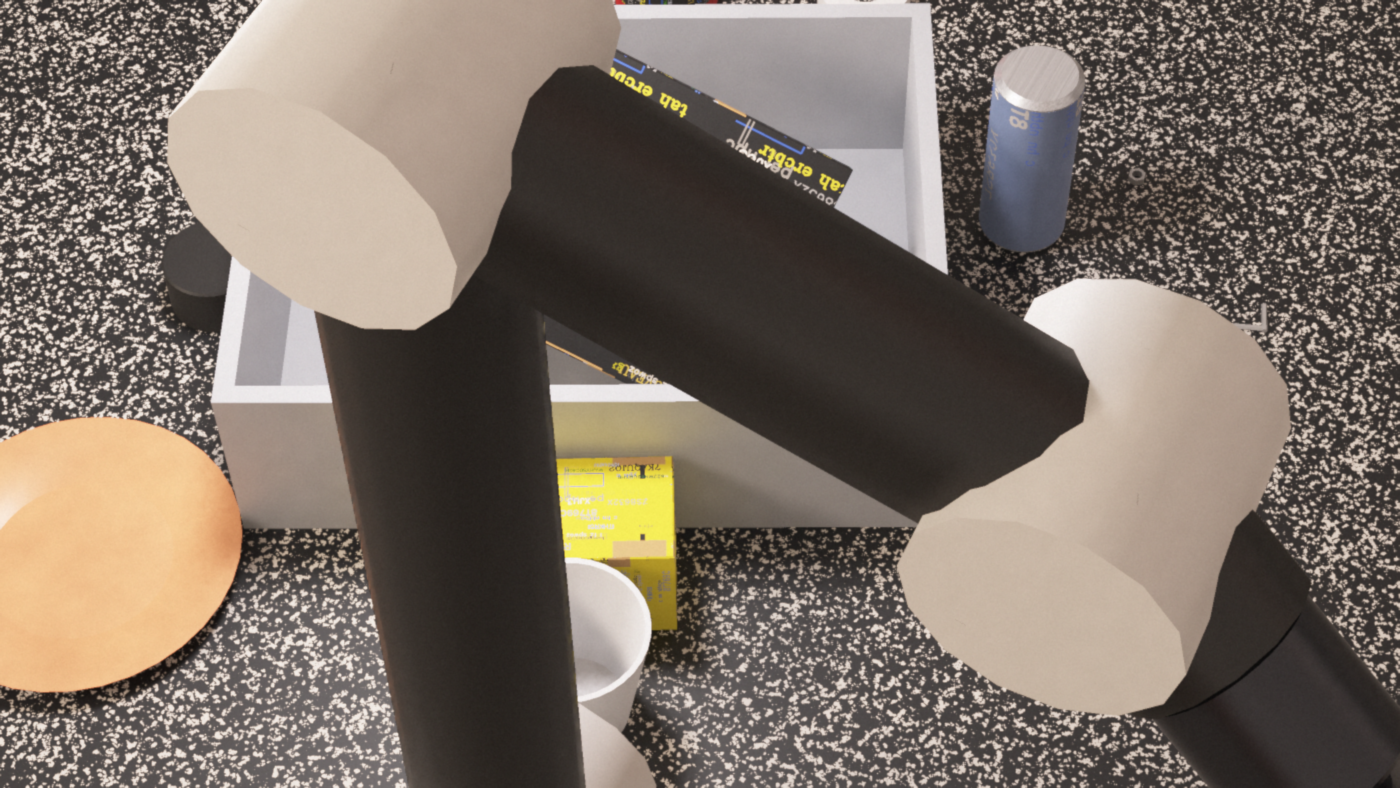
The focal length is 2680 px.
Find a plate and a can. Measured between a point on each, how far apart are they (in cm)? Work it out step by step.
Plate: at (107, 550), depth ≈ 152.1 cm
Can: at (1030, 147), depth ≈ 157.1 cm
Difference across the image ≈ 58.0 cm
Depth difference = 157.1 - 152.1 = 5.0 cm
Distance = √(difference across the image² + depth difference²) = √(58.0² + 5.0²) = 58.2 cm
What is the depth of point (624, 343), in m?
0.88
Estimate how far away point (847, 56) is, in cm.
163.5
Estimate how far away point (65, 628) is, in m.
1.49
